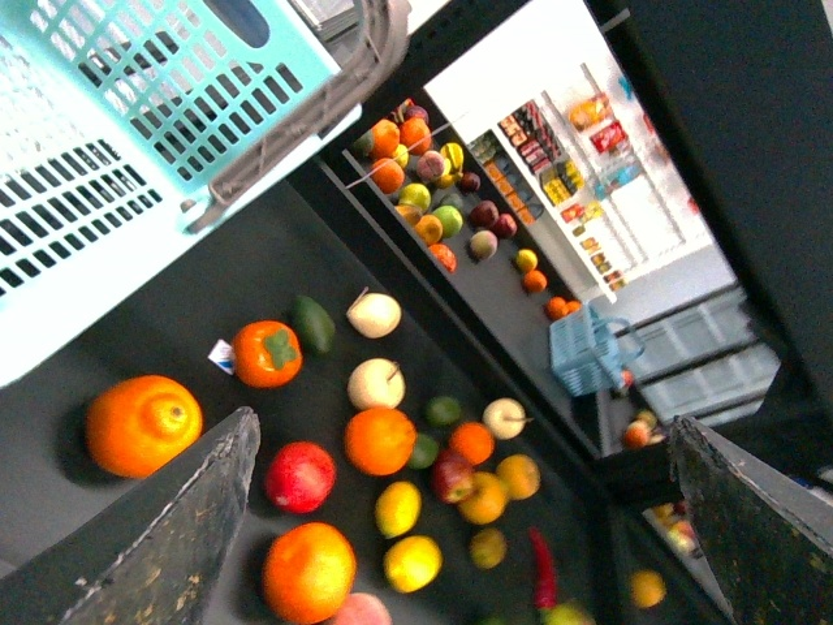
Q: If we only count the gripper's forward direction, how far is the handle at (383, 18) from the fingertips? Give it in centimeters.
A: 19.6 cm.
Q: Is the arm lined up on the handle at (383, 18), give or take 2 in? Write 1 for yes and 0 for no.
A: 0
